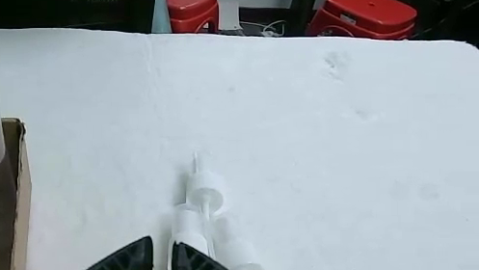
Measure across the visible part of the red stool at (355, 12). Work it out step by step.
Actual size ≈ 34.6 cm
Endpoints: (318, 10), (415, 16)
Size in pixels = √((415 − 318)² + (16 − 10)²) = 97 px
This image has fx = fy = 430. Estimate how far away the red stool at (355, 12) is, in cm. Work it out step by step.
Depth = focal length × actual size ÷ size in pixels = 430 × 34.6 ÷ 97 = 153.4 cm
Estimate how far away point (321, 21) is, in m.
1.66
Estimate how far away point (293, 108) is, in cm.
39.0
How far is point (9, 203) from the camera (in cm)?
24.1
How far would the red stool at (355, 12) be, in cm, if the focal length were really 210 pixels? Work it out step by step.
Depth = focal length × actual size ÷ size in pixels = 210 × 34.6 ÷ 97 = 74.9 cm
